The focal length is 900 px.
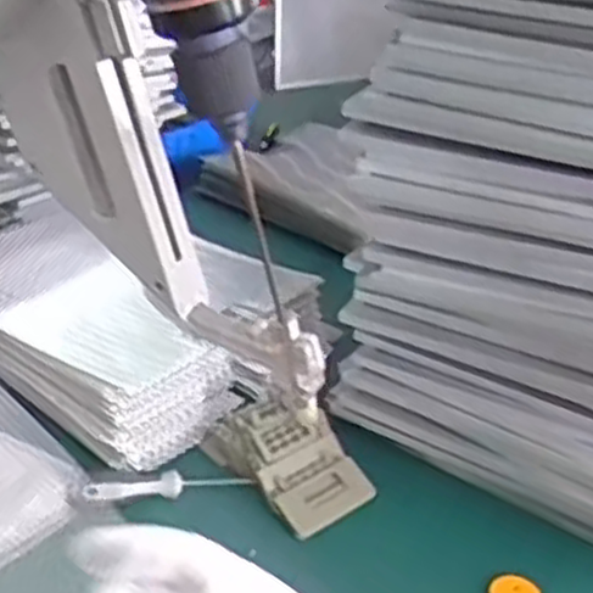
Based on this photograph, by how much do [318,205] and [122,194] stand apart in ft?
2.748

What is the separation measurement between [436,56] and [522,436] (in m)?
0.317

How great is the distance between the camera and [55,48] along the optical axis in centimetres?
33.7

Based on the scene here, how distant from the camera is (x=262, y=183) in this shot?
1243 millimetres

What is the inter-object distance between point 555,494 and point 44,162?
0.511 meters

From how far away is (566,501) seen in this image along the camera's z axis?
72.0 cm

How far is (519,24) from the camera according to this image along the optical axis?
1.815 ft

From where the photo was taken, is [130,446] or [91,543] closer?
[91,543]

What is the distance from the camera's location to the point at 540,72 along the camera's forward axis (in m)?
0.562

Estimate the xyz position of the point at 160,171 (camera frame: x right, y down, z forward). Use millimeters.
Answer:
(-54, -49, 357)

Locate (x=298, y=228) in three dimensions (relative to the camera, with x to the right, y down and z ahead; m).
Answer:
(0.003, -0.092, 1.217)

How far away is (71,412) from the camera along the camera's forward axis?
81.3 centimetres

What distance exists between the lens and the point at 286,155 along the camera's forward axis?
1.414 metres

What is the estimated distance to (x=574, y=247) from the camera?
595mm

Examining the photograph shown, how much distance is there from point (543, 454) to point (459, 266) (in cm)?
17.7

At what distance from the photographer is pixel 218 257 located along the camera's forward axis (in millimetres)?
950

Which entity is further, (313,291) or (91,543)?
(313,291)

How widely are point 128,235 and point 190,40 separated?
0.099 m

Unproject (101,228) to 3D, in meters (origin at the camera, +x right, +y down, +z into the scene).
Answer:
(-0.080, -0.028, 0.376)

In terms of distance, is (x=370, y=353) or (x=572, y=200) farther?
(x=370, y=353)

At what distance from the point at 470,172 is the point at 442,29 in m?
0.100

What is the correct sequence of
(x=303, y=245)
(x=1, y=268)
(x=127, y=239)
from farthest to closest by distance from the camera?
(x=303, y=245) > (x=1, y=268) > (x=127, y=239)

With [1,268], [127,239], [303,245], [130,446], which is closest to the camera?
[127,239]
